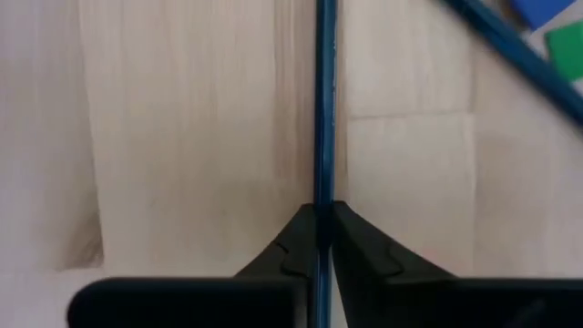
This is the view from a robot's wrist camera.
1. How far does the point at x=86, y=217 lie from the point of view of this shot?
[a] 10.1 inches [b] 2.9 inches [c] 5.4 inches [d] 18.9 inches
b
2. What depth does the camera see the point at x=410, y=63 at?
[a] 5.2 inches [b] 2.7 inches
b
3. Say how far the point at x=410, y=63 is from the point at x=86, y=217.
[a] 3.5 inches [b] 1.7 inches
a
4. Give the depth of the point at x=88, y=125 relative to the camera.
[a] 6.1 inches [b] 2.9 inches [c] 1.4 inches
b
